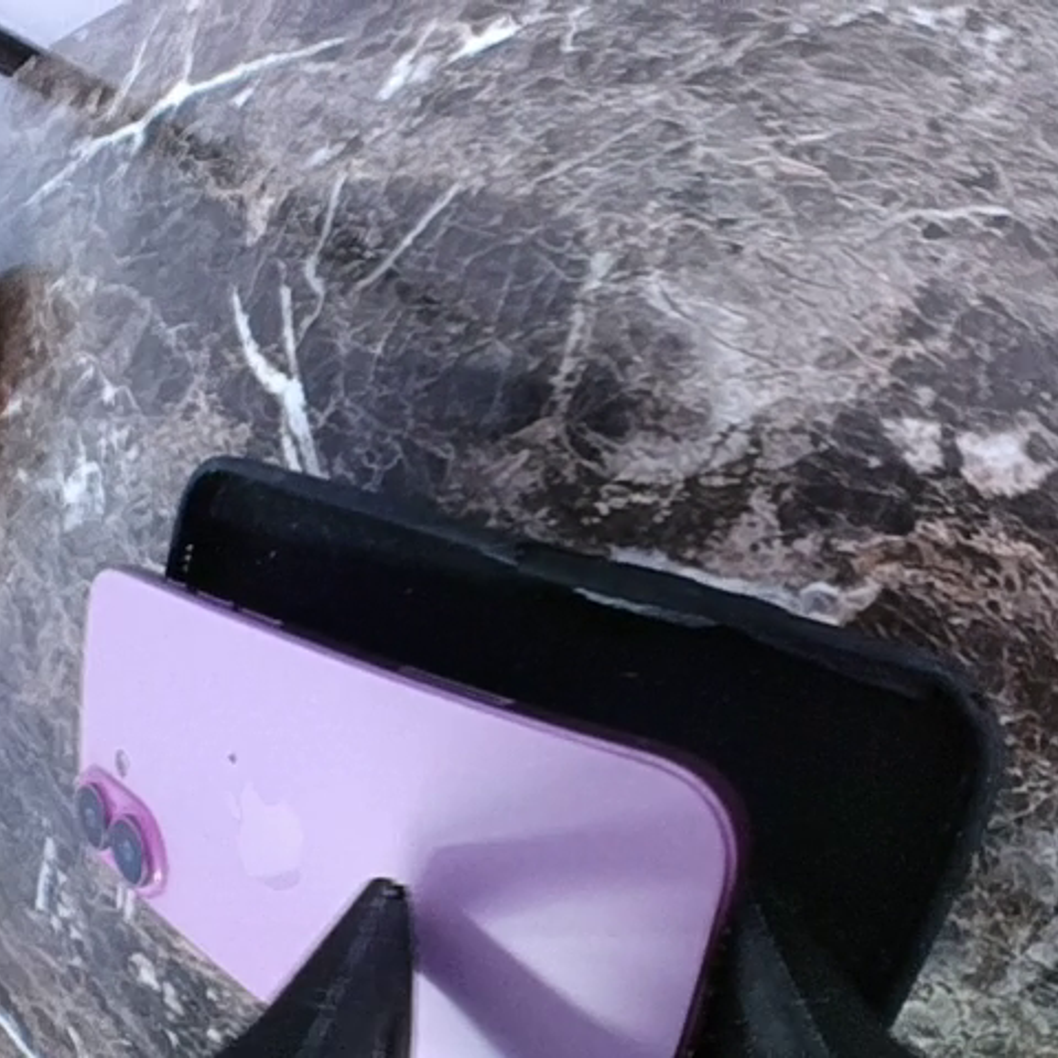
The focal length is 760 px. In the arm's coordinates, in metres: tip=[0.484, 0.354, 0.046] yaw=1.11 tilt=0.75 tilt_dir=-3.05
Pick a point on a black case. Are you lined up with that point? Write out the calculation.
Black case: pixel (858, 750)
Where the gripper would land if it went straight down: (564, 915)
Gap right in the image ~ 0.036 m
Gap up in the image ~ 0.021 m
Image right, in the arm's axes = (cos(yaw), sin(yaw)) = (cos(1.11), sin(1.11)) = (0.445, 0.896)
Image up, in the arm's axes = (-sin(yaw), cos(yaw)) = (-0.896, 0.445)
Move = gap right * image right + gap up * image up = 0.036 * (0.445, 0.896) + 0.021 * (-0.896, 0.445) = (-0.003, 0.042) m
Target = tip + move = (0.484, 0.354) + (-0.003, 0.042) = (0.481, 0.396) m
Distance to move = sqrt((-0.003)**2 + 0.042**2) = 0.042 m
Lined up (within 0.02 m)? 0.042 >= 0.02, so no
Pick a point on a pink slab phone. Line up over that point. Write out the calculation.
Pink slab phone: pixel (270, 772)
Where the gripper would land if it went straight down: (564, 915)
Gap right in the image ~ -0.048 m
Gap up in the image ~ 0.016 m
Image right, in the arm's axes = (cos(yaw), sin(yaw)) = (cos(1.11), sin(1.11)) = (0.445, 0.896)
Image up, in the arm's axes = (-sin(yaw), cos(yaw)) = (-0.896, 0.445)
Move = gap right * image right + gap up * image up = -0.048 * (0.445, 0.896) + 0.016 * (-0.896, 0.445) = (-0.036, -0.036) m
Target = tip + move = (0.484, 0.354) + (-0.036, -0.036) = (0.448, 0.318) m
Distance to move = sqrt((-0.036)**2 + (-0.036)**2) = 0.051 m
Lined up before the move (within 0.02 m)? 0.051 >= 0.02, so no
